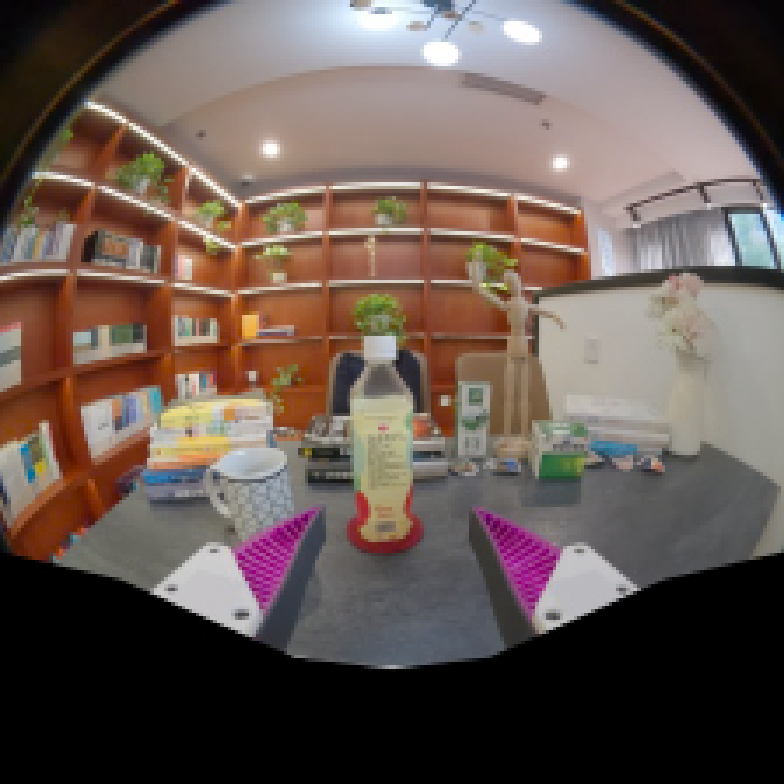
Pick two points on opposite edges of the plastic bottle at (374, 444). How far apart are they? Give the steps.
Actual size: about 5.3 cm
Edge pixels: (351, 444), (411, 444)
Size in the image = 411 - 351 = 60 px
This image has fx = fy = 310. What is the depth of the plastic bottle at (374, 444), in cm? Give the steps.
Depth = focal length * actual size / size in the image = 310 * 5.3 / 60 = 27.4 cm
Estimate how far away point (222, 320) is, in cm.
232.0
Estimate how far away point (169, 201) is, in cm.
123.4
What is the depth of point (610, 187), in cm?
174.0
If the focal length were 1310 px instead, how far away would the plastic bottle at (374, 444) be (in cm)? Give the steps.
Depth = focal length * actual size / size in the image = 1310 * 5.3 / 60 = 115.7 cm
